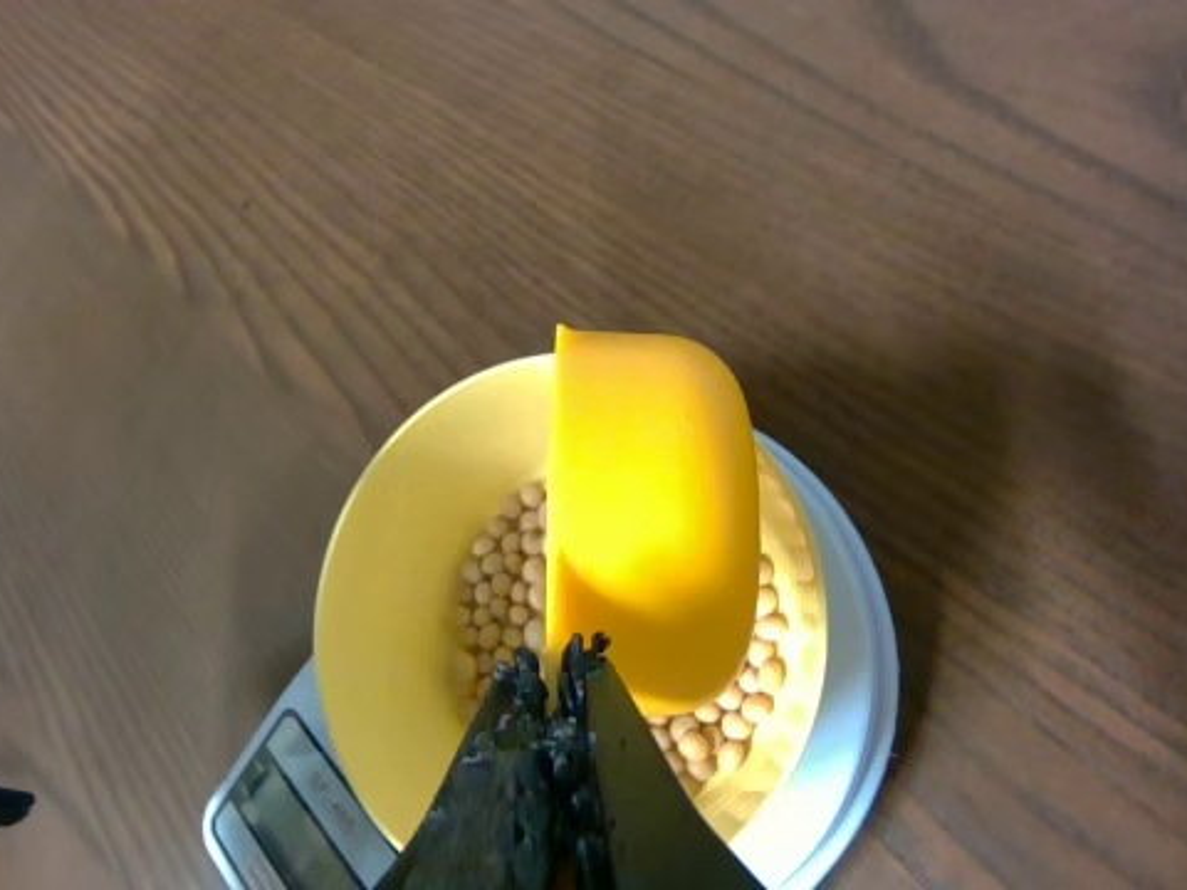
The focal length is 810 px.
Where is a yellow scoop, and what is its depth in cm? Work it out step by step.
Pixel: (654, 443)
Edges: (549, 517), (757, 527)
Size in the image = √((757 - 549)² + (527 - 517)²) = 208 px
Actual size ≈ 3.0 cm
Distance = focal length × actual size / size in the image = 810 × 3.0 / 208 = 11.7 cm
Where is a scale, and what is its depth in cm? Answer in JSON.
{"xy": [293, 836], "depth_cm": 25.9}
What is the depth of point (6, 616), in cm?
37.2
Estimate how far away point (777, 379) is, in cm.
25.5
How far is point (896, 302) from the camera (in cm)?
24.7
